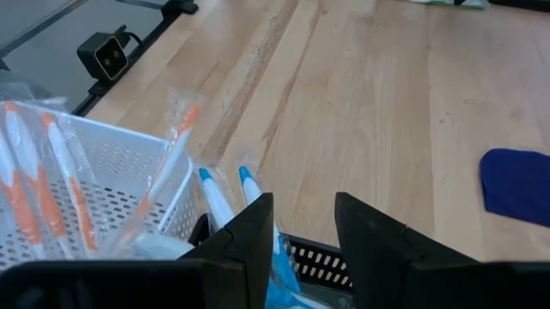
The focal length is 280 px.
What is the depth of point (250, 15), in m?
0.49
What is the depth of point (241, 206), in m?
0.28
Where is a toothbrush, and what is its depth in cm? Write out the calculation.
Pixel: (62, 154)
Opposite edges: (49, 114), (94, 252)
Span in the image = sqrt((94 - 49)^2 + (252 - 114)^2) = 145 px
Physical span ≈ 12.0 cm
Depth = focal length * physical span / span in the image = 280 * 12.0 / 145 = 23.2 cm
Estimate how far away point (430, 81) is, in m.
0.40
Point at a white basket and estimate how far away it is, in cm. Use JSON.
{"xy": [123, 151], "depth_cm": 23.8}
